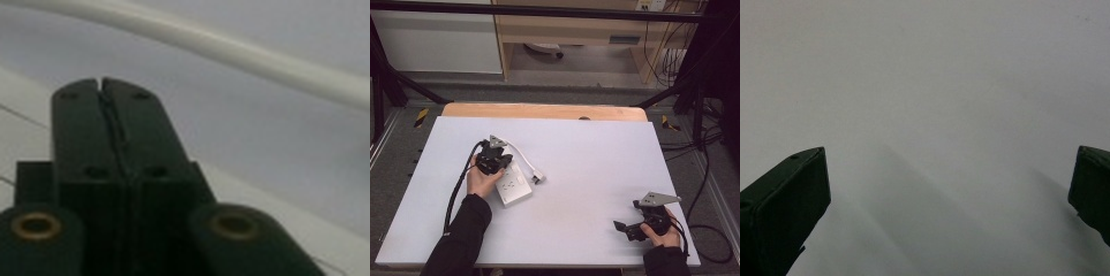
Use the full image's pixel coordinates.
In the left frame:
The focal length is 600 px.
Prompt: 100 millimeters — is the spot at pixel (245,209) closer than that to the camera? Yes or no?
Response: Yes

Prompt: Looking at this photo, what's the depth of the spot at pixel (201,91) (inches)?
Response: 6.2 inches or so.

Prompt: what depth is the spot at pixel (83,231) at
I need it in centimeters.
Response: The camera is 7.0 centimeters from the spot at pixel (83,231).

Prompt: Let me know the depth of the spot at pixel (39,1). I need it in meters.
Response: 0.138 meters from the camera.

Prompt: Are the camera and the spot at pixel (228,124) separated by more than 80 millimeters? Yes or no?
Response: Yes

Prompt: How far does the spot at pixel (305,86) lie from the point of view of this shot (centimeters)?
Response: It's 13.9 centimeters away.

